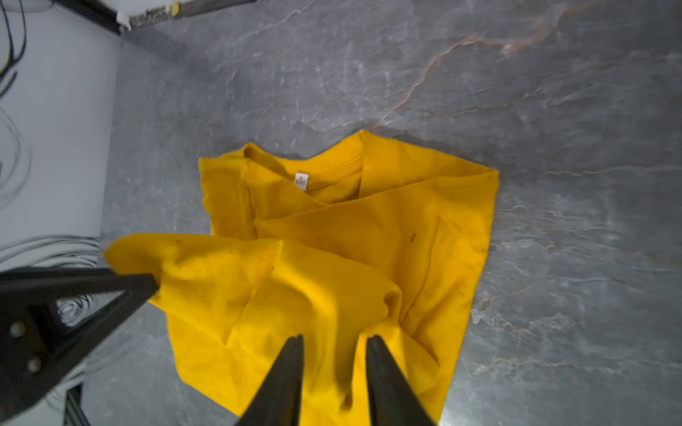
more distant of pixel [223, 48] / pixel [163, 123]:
pixel [163, 123]
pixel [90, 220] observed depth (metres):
0.493
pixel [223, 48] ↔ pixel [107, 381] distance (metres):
0.577
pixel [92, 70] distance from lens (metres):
0.444
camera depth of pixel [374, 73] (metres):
0.197
